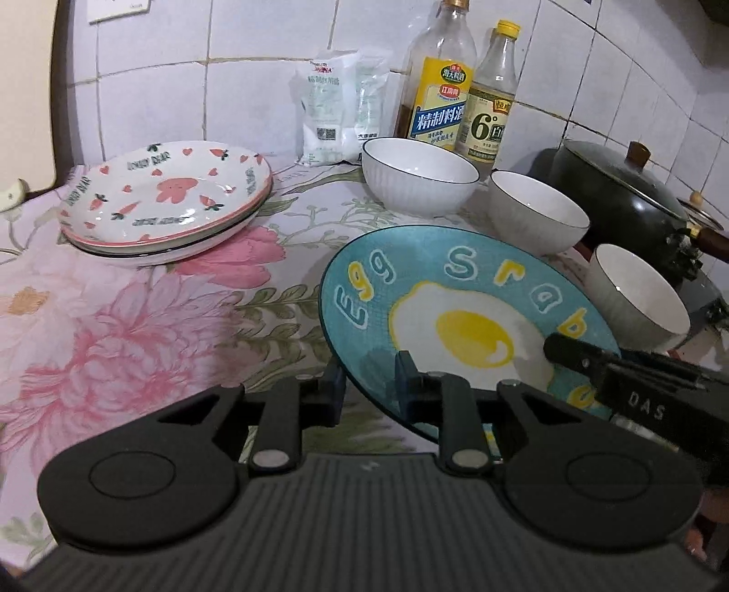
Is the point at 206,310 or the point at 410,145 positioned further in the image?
the point at 410,145

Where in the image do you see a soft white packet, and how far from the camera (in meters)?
(341, 109), 0.367 meters

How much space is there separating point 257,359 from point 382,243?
0.382 ft

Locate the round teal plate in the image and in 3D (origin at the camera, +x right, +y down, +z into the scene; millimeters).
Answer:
(456, 290), at (66, 6, 244)

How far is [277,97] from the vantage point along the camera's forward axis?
1.221ft

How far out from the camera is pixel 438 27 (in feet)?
1.08

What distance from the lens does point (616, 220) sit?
0.35 meters

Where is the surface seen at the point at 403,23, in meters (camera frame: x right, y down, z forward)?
(0.047, -0.334, 0.344)

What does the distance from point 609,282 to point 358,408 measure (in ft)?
0.67

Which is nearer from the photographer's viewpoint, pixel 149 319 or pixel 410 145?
pixel 149 319

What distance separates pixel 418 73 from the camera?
360 millimetres

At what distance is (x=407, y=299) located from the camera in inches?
8.92

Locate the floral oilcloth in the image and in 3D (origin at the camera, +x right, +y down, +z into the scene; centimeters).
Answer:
[136, 328], at (-14.6, 2.9, 17.7)

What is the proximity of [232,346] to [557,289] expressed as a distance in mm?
228

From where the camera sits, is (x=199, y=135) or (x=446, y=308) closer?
(x=446, y=308)

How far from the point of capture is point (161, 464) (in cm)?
5.1

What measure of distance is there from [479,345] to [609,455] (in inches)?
6.26

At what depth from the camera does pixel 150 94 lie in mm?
308

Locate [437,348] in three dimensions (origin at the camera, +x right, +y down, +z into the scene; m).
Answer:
(0.043, 0.040, 0.203)

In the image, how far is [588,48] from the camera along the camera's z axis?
0.40m
